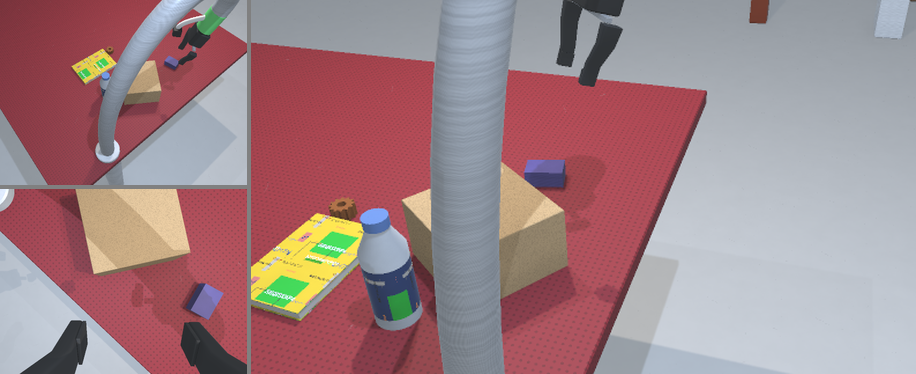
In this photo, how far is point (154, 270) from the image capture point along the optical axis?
13.26 inches

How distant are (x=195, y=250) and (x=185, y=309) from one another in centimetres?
12.1

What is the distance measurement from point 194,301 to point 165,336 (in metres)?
0.092

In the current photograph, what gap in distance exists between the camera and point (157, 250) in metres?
0.249

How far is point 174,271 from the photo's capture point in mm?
337

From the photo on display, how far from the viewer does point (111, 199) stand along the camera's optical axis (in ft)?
0.820

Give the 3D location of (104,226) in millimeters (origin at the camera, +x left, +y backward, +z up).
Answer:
(29, -250, 85)

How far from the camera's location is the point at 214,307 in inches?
12.22

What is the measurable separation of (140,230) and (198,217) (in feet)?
0.531

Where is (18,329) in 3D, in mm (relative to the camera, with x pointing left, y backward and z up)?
(671, -1017, -305)

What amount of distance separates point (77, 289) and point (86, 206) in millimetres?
163

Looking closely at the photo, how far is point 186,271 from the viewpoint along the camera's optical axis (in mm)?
336

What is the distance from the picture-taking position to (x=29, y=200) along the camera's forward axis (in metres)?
0.339

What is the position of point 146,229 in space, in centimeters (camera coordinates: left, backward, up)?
(-3.6, -25.0, 8.0)

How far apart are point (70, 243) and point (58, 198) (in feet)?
0.327

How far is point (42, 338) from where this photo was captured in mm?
1016

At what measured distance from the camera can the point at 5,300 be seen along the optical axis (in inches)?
40.10

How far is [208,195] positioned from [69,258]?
0.312 meters
